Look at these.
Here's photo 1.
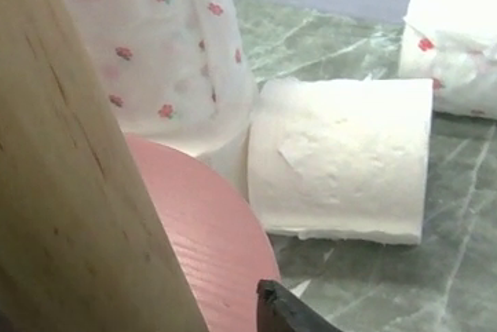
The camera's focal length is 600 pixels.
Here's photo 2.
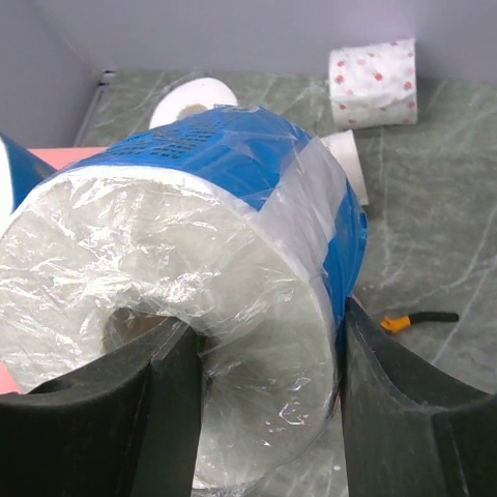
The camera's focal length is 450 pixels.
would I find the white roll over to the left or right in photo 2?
right

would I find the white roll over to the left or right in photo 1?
right

